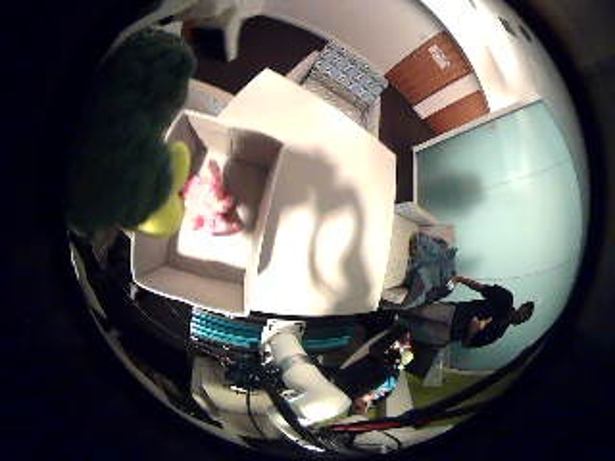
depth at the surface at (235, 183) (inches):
13.6
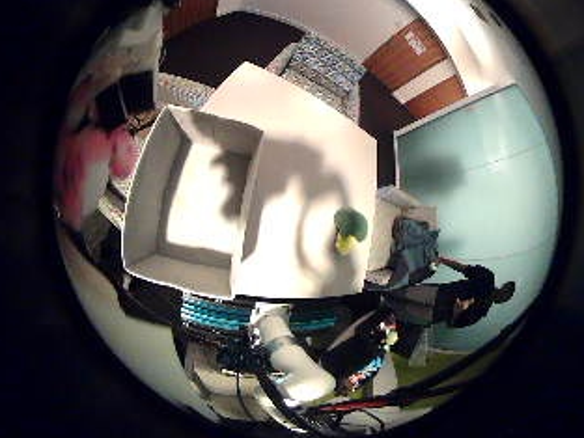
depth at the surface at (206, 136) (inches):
11.3
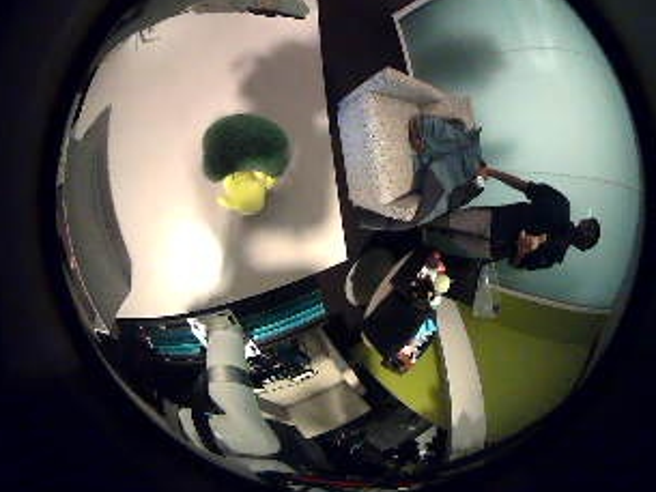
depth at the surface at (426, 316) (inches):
29.6
